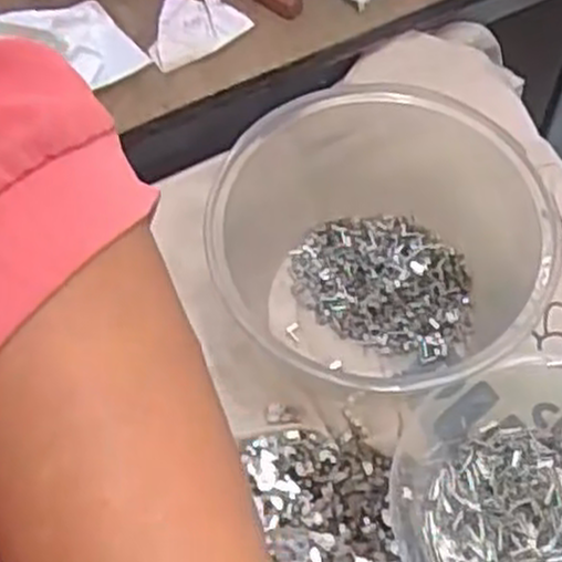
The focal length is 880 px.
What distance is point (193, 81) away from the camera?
45.2 centimetres

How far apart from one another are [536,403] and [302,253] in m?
0.131

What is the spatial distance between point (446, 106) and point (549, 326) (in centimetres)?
11.8

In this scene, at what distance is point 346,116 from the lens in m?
0.448

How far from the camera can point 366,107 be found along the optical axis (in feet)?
1.463

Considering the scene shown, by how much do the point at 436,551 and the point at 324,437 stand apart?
67mm

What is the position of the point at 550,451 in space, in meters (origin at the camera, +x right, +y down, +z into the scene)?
(0.116, 0.073, 0.381)

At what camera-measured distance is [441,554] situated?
357mm

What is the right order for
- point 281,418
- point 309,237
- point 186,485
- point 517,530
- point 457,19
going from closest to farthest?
point 186,485 → point 517,530 → point 281,418 → point 309,237 → point 457,19

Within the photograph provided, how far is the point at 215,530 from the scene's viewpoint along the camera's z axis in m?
0.181

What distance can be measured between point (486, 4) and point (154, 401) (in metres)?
0.381

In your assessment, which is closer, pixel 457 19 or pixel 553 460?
pixel 553 460

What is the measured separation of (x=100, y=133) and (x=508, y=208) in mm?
266

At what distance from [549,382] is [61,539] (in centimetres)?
28.2

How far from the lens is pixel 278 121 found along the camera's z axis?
39.2 centimetres

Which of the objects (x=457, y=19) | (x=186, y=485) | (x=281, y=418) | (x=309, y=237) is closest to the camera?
(x=186, y=485)

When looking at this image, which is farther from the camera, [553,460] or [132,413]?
[553,460]

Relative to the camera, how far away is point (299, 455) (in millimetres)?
385

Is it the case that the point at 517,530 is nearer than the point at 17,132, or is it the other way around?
the point at 17,132

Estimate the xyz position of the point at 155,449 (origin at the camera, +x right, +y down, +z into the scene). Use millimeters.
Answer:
(-26, 34, 184)

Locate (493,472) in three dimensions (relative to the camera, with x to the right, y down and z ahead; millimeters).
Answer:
(90, 81, 375)

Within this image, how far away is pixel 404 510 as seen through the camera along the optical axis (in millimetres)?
375

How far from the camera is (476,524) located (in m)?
0.363
